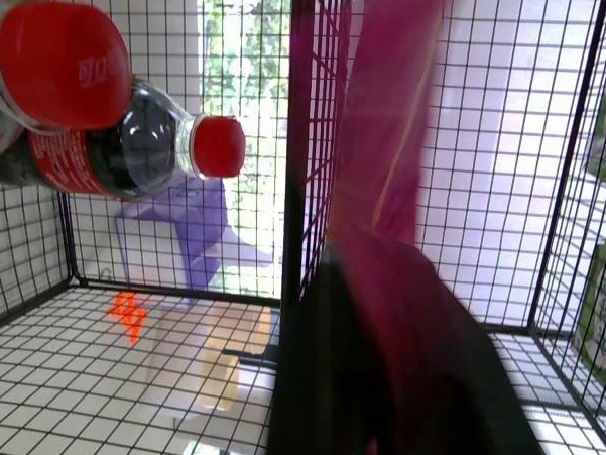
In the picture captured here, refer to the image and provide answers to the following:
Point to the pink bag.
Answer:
(381,186)

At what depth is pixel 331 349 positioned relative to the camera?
0.199ft

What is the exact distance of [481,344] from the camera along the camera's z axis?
63mm

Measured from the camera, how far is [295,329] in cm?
6.2

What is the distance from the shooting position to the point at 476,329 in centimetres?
6.5

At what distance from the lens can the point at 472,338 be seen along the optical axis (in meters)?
0.063

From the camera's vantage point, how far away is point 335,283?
6.9 cm

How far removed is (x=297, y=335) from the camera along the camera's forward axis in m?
0.062
